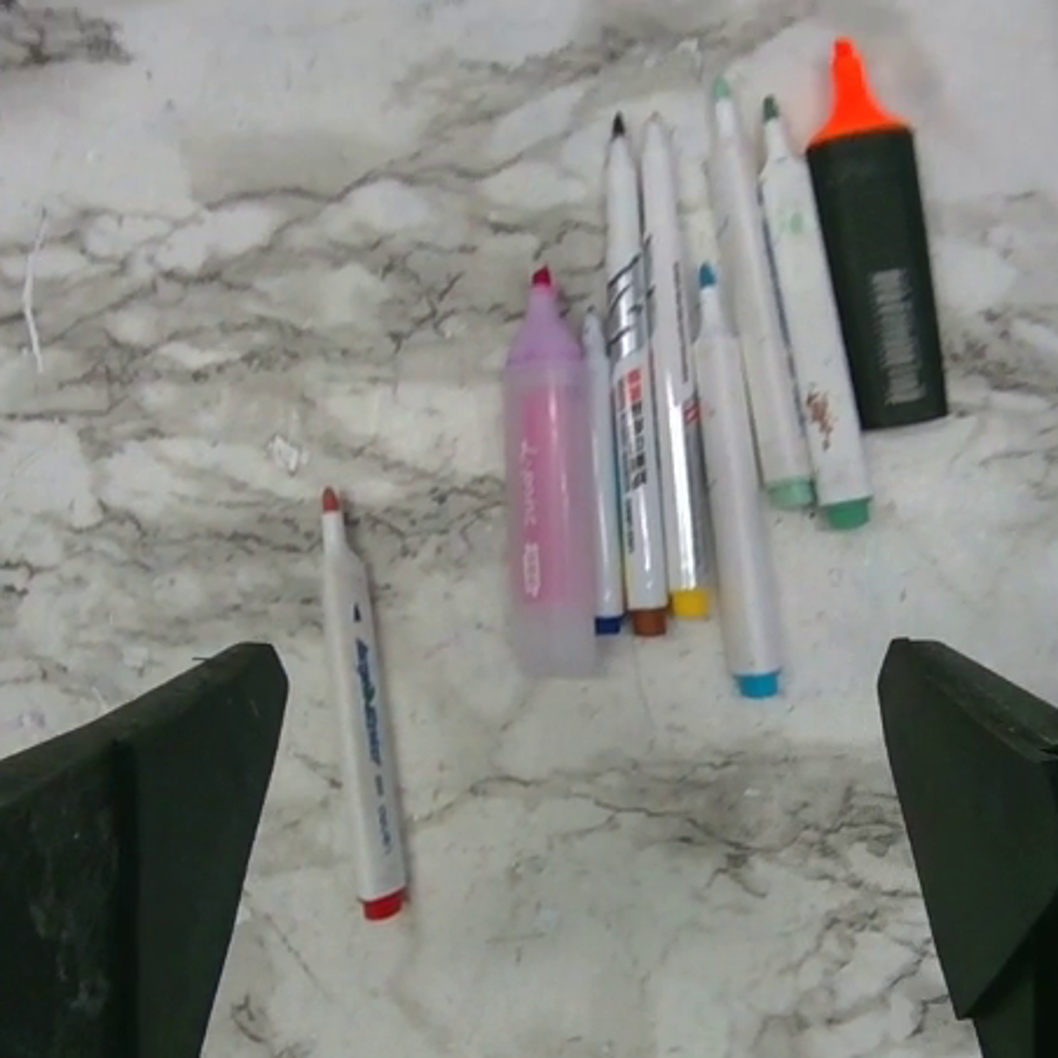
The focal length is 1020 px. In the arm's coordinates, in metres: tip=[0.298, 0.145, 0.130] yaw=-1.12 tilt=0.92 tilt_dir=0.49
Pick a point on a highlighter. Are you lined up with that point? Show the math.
Highlighter: pixel (860, 150)
Going straight down, the gripper lands at: (620, 629)
Offset right in the picture: about 0.060 m
Offset up in the picture: about 0.118 m
Picture right, in the arm's axes = (cos(yaw), sin(yaw)) = (cos(-1.12), sin(-1.12)) = (0.436, -0.900)
Picture up, in the arm's axes = (-sin(yaw), cos(yaw)) = (0.900, 0.436)
Move = offset right * picture right + offset up * picture up = 0.060 * (0.436, -0.900) + 0.118 * (0.900, 0.436) = (0.132, -0.003) m
Goal = tip + move = (0.298, 0.145) + (0.132, -0.003) = (0.430, 0.142) m
Length of the move = sqrt(0.132^2 + (-0.003)^2) = 0.132 m
Lined up (within 0.02 m)? 0.132 >= 0.02, so no
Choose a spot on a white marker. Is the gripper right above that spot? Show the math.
White marker: pixel (736, 197)
Going straight down, the gripper lands at: (620, 629)
Offset right in the picture: about 0.030 m
Offset up in the picture: about 0.109 m
Picture right, in the arm's axes = (cos(yaw), sin(yaw)) = (cos(-1.12), sin(-1.12)) = (0.436, -0.900)
Picture up, in the arm's axes = (-sin(yaw), cos(yaw)) = (0.900, 0.436)
Move = offset right * picture right + offset up * picture up = 0.030 * (0.436, -0.900) + 0.109 * (0.900, 0.436) = (0.111, 0.021) m
Goal = tip + move = (0.298, 0.145) + (0.111, 0.021) = (0.409, 0.166) m
Length of the move = sqrt(0.111^2 + 0.021^2) = 0.113 m
Lined up (within 0.02 m)? 0.113 >= 0.02, so no
